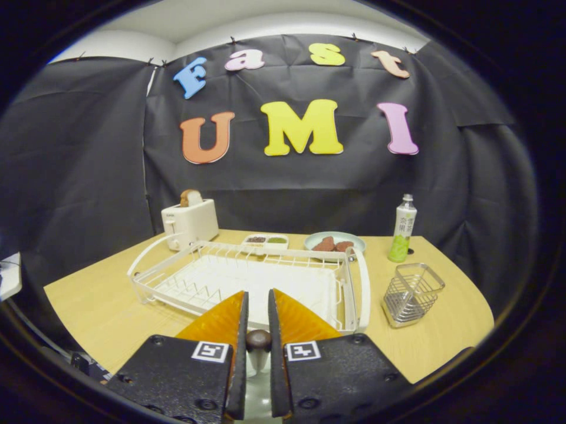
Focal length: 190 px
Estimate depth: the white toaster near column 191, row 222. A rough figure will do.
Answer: 54 centimetres
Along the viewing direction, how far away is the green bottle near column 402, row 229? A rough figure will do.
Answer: 46 centimetres
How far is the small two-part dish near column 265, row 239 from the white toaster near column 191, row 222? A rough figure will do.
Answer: 27 centimetres
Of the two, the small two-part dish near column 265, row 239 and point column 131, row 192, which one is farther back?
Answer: point column 131, row 192
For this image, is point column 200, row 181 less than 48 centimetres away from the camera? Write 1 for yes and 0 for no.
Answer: 0
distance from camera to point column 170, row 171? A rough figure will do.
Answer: 87 centimetres
